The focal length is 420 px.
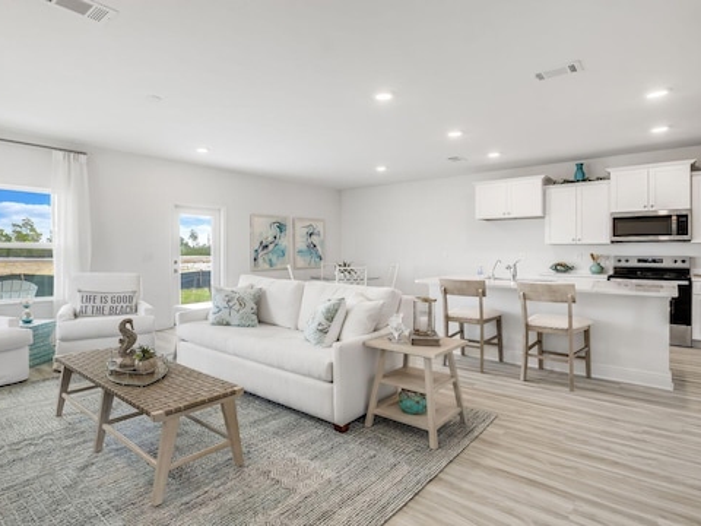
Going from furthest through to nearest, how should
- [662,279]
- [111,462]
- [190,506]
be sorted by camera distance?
[662,279] → [111,462] → [190,506]

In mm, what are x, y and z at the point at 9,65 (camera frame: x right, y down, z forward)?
(-2394, -1388, 2846)

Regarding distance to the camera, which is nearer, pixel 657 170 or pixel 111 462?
pixel 111 462

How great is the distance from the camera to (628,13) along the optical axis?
2.40 meters

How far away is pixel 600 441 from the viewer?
271 cm

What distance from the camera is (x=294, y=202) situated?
784 centimetres

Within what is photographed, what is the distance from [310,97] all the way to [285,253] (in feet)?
14.3

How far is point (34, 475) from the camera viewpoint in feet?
7.12

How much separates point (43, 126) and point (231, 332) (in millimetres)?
3081

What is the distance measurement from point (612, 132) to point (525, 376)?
2937 mm

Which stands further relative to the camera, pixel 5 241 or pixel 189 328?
pixel 5 241

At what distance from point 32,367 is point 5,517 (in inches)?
113

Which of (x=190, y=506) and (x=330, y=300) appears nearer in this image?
(x=190, y=506)

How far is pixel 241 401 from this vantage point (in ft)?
10.8

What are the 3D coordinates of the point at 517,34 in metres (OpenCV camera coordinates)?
(1.00, -1.38, 2.59)

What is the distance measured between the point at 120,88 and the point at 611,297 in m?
4.52

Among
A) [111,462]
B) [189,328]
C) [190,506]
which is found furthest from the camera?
[189,328]

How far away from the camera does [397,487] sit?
2158 millimetres

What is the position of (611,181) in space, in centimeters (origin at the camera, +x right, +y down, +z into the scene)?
(336, -105, 562)

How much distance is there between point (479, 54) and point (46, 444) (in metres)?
3.72

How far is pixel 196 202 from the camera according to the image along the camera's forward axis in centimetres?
624

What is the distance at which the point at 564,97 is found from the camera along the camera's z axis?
3.67 m

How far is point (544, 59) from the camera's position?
2936mm
